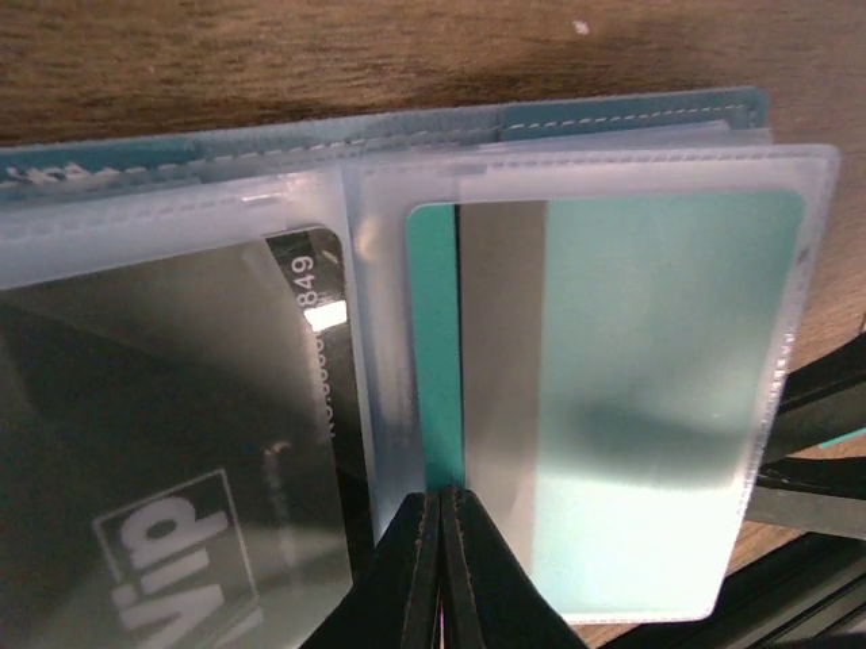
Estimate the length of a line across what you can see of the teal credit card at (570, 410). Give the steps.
Physical size ≈ 5.6 cm
Endpoints: (421, 416), (766, 403)
Size in the image = √((766 − 421)² + (416 − 403)²) = 345 px
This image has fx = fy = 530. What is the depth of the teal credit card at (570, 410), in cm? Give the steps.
Distance = focal length × physical size / size in the image = 530 × 5.6 / 345 = 8.6 cm
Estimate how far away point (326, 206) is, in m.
0.063
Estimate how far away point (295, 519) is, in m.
0.075
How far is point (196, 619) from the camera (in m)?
0.072
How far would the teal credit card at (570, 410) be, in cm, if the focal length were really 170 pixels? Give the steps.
Distance = focal length × physical size / size in the image = 170 × 5.6 / 345 = 2.8 cm
